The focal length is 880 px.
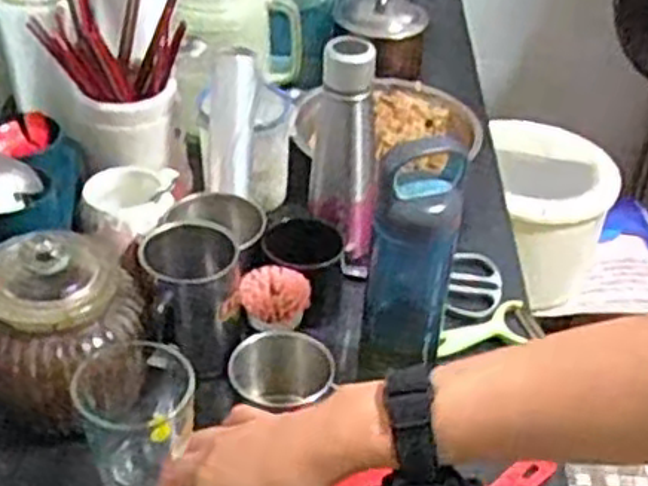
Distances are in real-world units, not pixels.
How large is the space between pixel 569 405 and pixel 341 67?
0.47m

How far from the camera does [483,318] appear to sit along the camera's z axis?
87.6 centimetres

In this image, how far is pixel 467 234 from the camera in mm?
1005

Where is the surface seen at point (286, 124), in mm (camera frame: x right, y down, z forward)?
(-39, -125, 971)

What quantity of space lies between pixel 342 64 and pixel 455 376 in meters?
0.43

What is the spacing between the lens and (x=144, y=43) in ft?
3.18

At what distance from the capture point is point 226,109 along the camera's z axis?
90.3cm

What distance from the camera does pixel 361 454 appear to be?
46.4cm

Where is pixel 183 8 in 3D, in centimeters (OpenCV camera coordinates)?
(-14.6, -24.4, 97.6)

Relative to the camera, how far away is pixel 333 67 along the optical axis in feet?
2.70

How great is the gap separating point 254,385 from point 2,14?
0.48m

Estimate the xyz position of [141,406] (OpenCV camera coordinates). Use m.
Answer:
(-0.154, 0.140, 0.746)

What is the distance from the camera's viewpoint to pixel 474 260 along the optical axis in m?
0.93

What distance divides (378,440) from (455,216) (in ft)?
0.86

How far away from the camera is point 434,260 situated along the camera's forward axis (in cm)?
69.8

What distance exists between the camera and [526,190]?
1445 mm

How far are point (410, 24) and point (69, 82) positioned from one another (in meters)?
0.44
